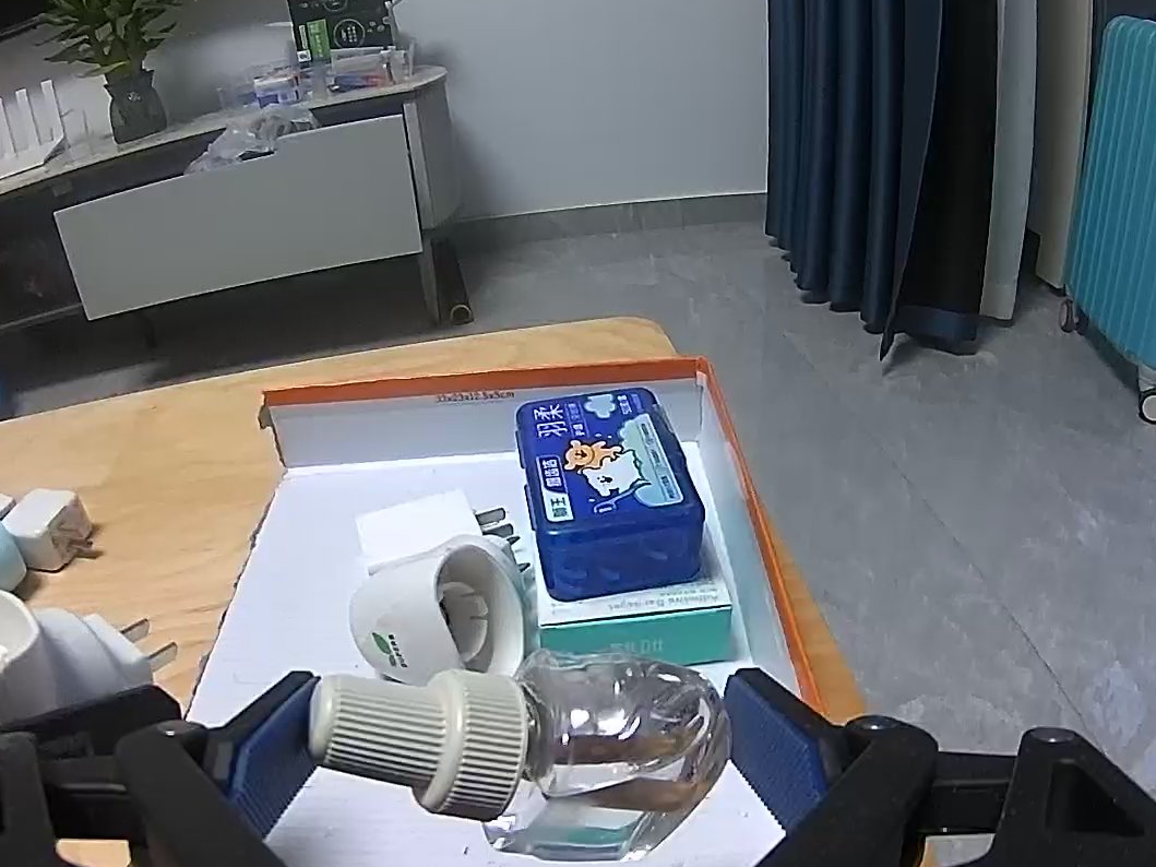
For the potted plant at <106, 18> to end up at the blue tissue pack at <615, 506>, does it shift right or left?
Right.
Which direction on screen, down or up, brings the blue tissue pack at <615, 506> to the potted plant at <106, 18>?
Up.
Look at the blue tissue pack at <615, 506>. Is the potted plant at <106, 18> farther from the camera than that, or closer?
Farther.
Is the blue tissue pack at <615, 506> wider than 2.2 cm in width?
Yep.
